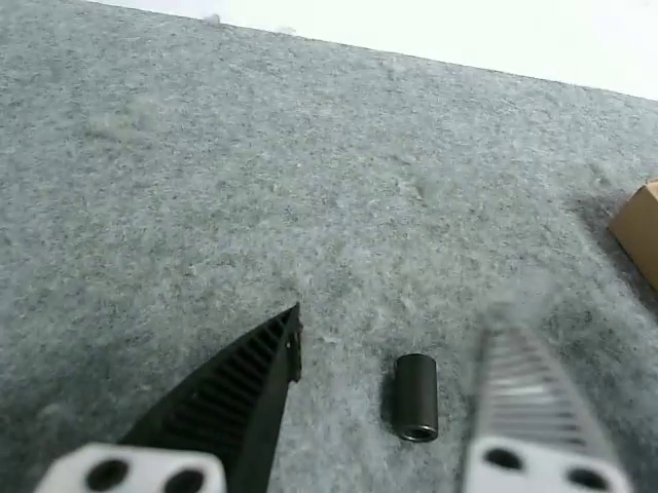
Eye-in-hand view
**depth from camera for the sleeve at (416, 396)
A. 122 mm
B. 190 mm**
B

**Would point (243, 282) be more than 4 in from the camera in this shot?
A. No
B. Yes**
B

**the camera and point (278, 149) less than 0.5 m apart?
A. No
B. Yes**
B

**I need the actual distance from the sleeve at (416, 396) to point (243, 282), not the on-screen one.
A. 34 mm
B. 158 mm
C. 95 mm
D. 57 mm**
C

